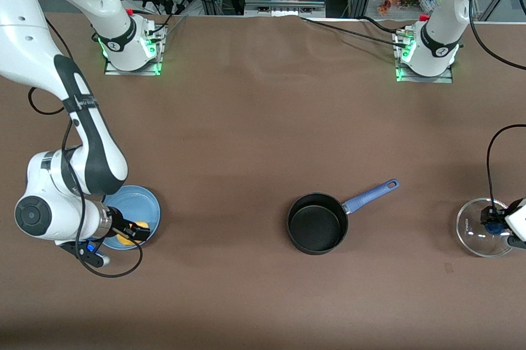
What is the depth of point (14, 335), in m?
0.98
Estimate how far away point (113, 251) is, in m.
1.05
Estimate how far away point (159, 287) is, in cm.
102.5
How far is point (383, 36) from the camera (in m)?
1.30
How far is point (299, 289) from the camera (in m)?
1.02
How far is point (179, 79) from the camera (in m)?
1.25
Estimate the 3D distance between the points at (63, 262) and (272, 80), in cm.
86.3
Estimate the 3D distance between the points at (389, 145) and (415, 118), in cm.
13.7
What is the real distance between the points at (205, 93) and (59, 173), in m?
0.67
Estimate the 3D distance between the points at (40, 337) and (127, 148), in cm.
59.5
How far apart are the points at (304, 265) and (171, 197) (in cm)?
45.6
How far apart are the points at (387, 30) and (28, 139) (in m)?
1.29
